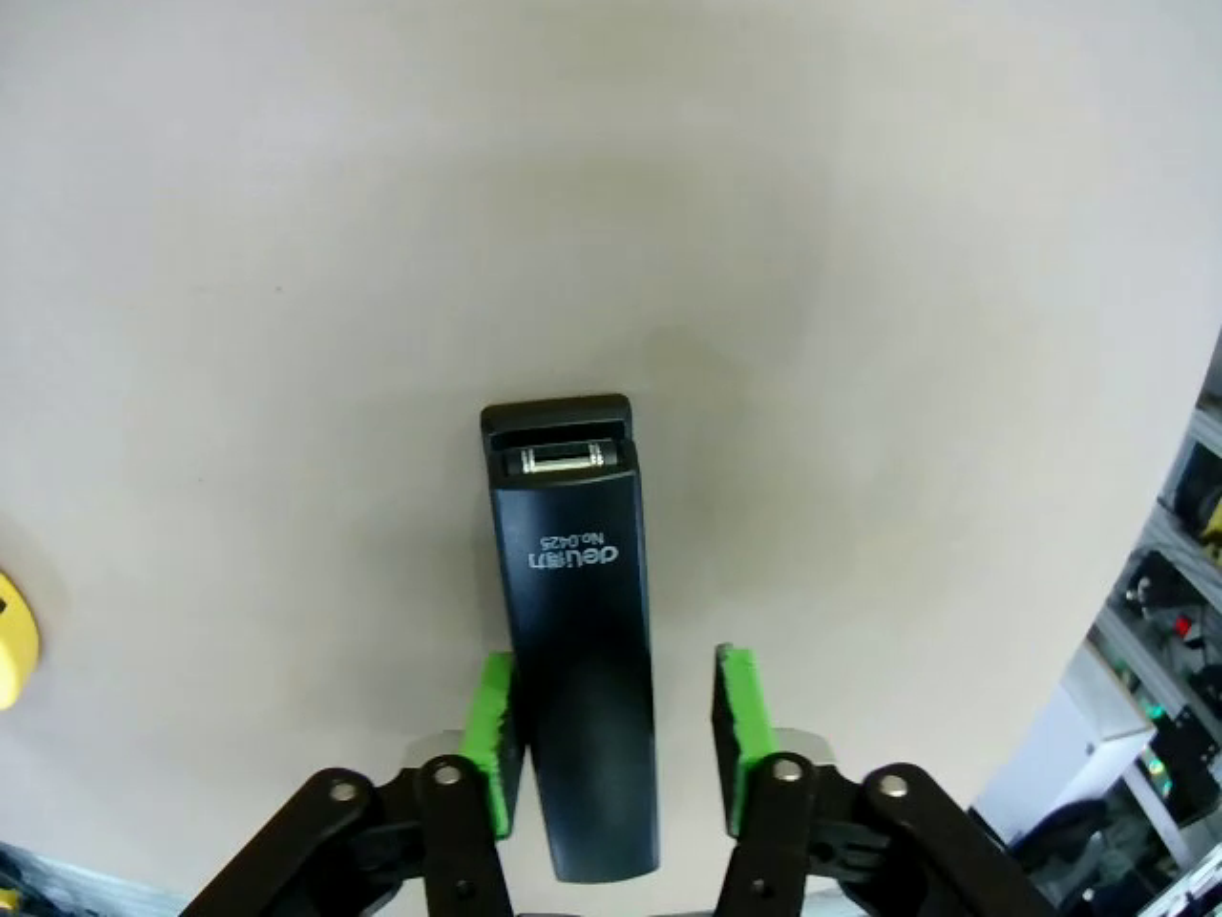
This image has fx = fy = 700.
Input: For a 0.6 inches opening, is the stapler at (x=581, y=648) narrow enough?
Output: No
